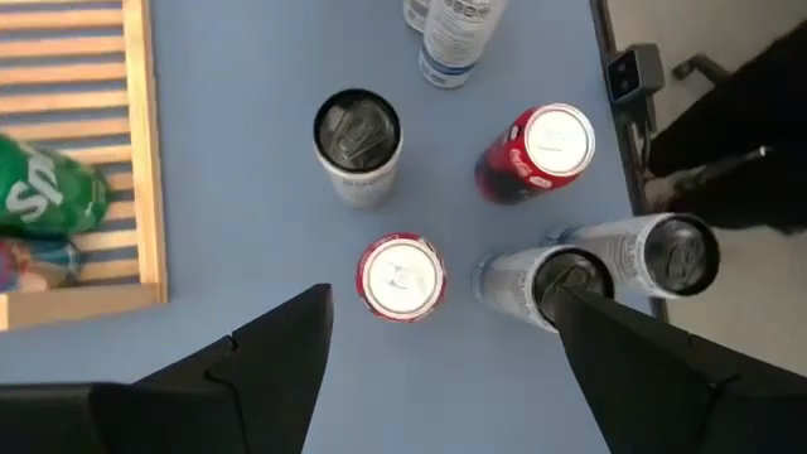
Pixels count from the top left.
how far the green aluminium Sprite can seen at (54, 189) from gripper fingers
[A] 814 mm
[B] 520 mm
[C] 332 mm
[C] 332 mm
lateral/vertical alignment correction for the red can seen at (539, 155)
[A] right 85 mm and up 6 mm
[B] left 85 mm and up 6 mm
[A] right 85 mm and up 6 mm
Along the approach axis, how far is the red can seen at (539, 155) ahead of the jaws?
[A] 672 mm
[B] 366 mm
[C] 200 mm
[C] 200 mm
